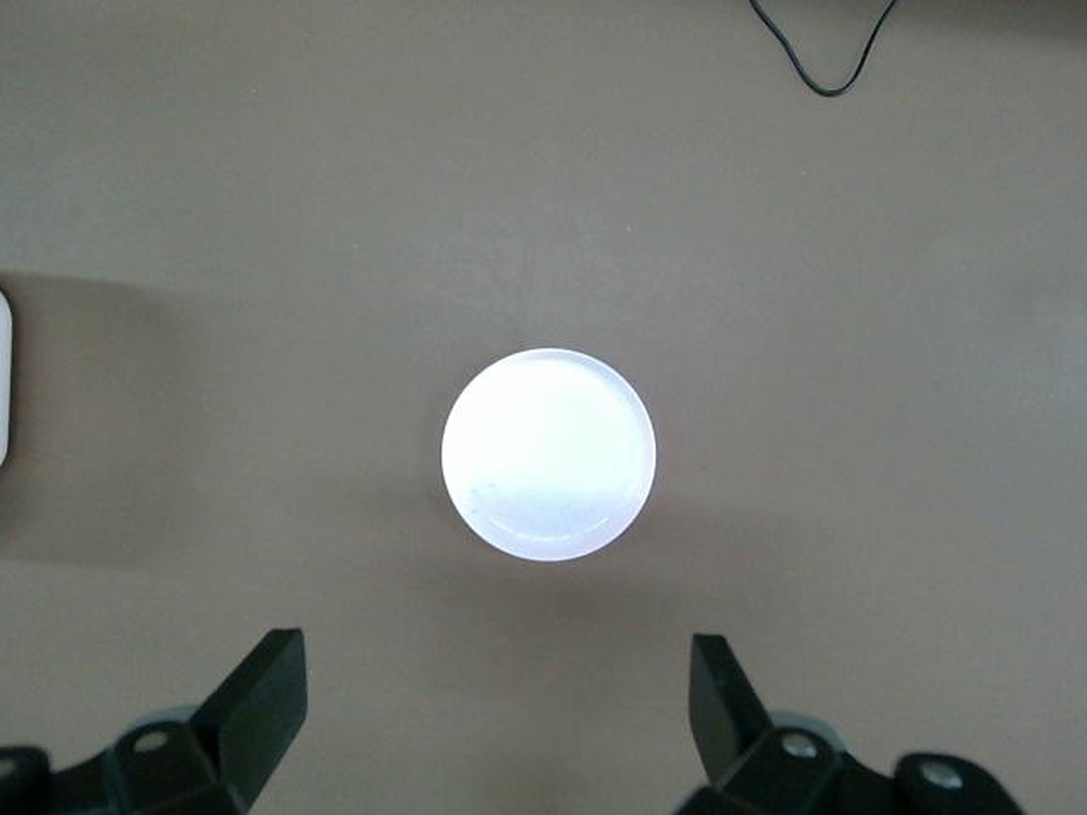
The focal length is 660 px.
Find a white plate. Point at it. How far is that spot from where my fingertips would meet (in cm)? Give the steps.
Where the fingertips would meet: pixel (504, 649), depth ≈ 16.4 cm
White plate: pixel (549, 449), depth ≈ 57.8 cm
Forward = object depth − fingertip depth = 57.8 − 16.4 = 41.4 cm
Right of the fingertips ≈ 1.2 cm
Down from the fingertips ≈ -2.6 cm
Straight-line distance = √(forward² + right² + down²) = √(41.4² + 1.2² + (-2.6)²) = 41.5 cm
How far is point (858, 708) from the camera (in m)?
0.595
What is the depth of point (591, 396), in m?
0.573
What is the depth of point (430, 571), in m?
0.591
